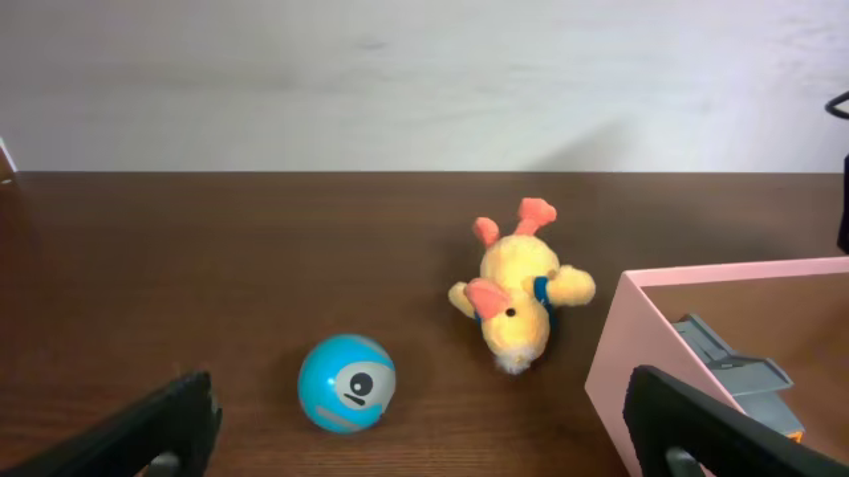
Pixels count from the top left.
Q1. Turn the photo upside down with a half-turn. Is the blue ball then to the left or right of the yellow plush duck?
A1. right

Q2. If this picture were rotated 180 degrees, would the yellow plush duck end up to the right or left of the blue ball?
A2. left

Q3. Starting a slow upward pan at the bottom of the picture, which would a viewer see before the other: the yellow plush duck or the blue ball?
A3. the blue ball

